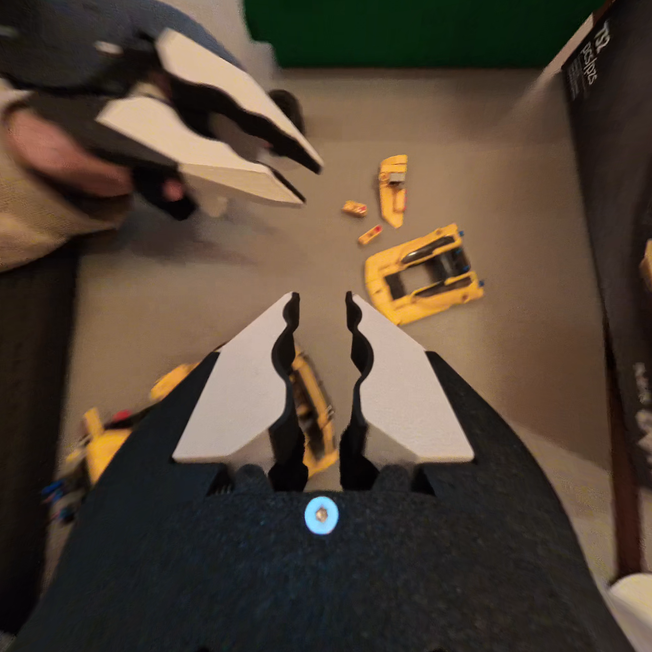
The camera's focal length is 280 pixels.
Of the pair point (311,76) and point (77,189), the one farther out is point (311,76).
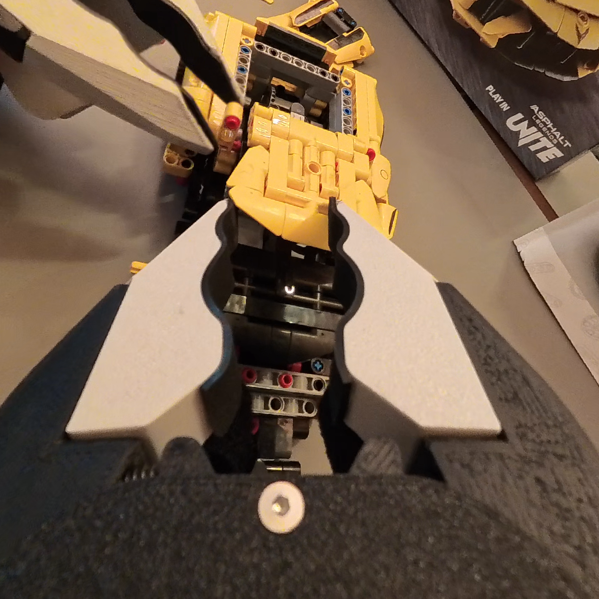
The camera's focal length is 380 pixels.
Of the pair point (246,100) and the roof panel seen at (305,179), the one farther out is point (246,100).
